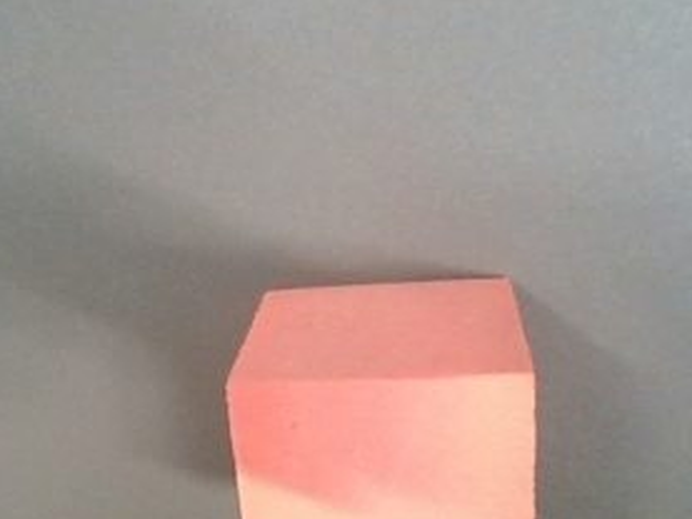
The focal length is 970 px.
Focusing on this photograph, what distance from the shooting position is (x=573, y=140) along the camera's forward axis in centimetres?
23.3

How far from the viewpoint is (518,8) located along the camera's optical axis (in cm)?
22.5

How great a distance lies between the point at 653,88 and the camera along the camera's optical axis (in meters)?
0.228

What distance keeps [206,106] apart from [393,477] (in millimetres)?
101

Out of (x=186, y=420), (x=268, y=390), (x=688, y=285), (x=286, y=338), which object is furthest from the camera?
(x=186, y=420)

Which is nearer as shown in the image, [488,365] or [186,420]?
[488,365]

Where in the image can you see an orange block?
(385, 457)

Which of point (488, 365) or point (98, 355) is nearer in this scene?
point (488, 365)

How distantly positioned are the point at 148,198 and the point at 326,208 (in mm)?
45

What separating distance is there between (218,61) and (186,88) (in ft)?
0.035

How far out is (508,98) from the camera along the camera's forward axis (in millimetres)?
231

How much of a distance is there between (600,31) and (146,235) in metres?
0.120

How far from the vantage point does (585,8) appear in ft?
0.735

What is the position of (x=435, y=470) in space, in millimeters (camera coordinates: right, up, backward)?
(18, -43, -196)

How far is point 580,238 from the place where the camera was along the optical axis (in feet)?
0.787

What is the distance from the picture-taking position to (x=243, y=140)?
0.783 ft

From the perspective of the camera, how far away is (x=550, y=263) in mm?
242

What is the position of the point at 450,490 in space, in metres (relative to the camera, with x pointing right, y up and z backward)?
(0.021, -0.047, -0.198)
